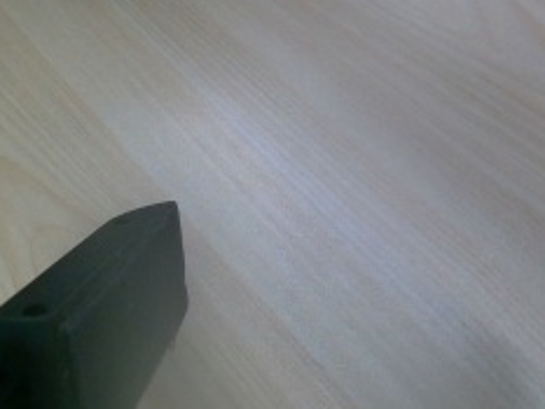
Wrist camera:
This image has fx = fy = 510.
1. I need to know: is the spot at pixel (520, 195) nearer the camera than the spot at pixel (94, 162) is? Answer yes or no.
Yes
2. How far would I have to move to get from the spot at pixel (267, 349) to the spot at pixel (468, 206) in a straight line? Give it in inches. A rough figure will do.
3
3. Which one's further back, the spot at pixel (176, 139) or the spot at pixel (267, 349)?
spot at pixel (176, 139)
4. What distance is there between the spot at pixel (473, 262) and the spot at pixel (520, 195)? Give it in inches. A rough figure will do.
1
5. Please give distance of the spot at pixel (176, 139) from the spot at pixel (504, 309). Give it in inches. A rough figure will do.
5
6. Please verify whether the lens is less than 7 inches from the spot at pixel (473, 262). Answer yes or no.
Yes
